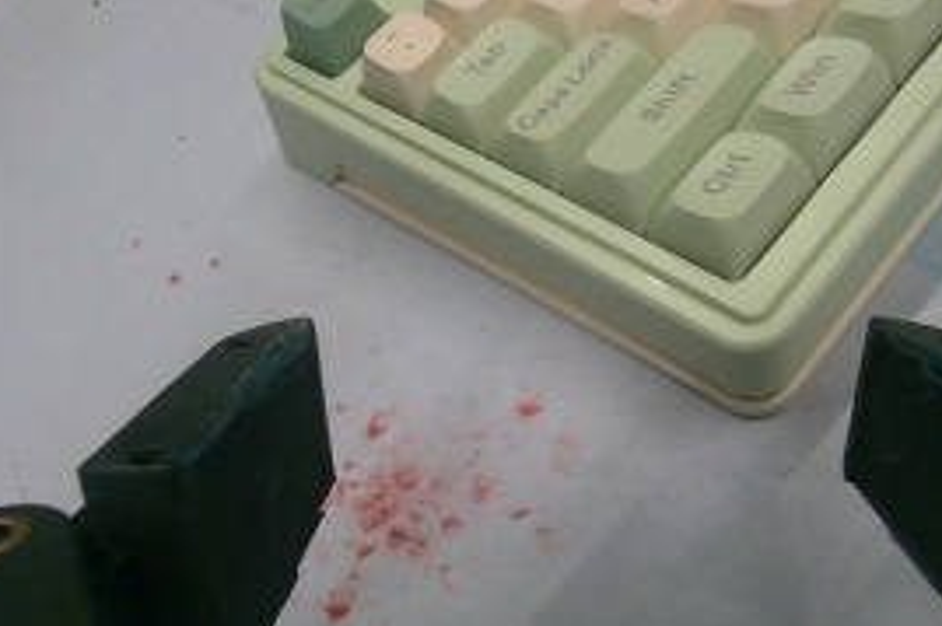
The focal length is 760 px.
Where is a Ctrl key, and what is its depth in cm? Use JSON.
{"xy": [744, 190], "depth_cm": 11.6}
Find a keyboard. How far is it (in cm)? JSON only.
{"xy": [688, 159], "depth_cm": 12.6}
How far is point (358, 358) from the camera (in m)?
0.163
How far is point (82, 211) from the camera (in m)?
0.221
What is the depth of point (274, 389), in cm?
9.1
